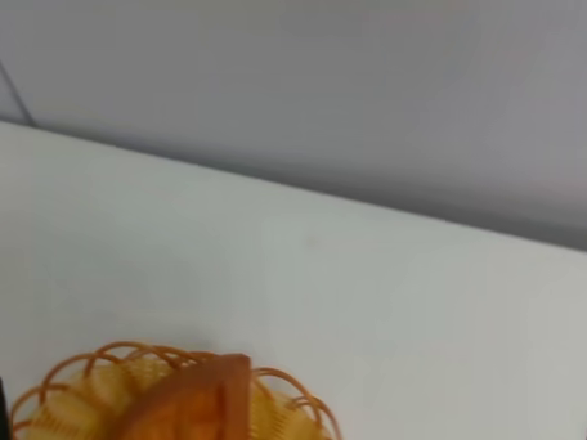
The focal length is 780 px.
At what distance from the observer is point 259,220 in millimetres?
497

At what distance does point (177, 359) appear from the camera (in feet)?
1.412

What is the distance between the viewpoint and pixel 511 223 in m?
0.524

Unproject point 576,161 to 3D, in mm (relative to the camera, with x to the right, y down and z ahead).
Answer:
(160, -33, 450)

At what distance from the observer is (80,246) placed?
0.488 metres

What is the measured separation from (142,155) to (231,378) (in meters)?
0.204

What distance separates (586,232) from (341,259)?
0.531 ft

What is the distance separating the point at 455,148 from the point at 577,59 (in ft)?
0.332

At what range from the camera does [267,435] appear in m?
0.405

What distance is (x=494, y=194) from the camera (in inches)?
19.68

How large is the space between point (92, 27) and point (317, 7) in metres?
0.140

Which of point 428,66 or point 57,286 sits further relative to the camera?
point 57,286

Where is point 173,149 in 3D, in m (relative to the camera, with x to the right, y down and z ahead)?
(-0.084, -0.049, 0.549)

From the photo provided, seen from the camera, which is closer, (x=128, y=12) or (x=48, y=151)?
(x=128, y=12)

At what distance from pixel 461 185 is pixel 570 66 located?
0.129m

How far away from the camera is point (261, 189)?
50.8cm

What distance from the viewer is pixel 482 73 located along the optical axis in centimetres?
40.4

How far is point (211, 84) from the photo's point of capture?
46.9 centimetres

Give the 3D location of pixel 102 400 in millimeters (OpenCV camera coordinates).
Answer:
(-103, 97, 420)

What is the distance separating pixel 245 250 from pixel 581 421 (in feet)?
0.711
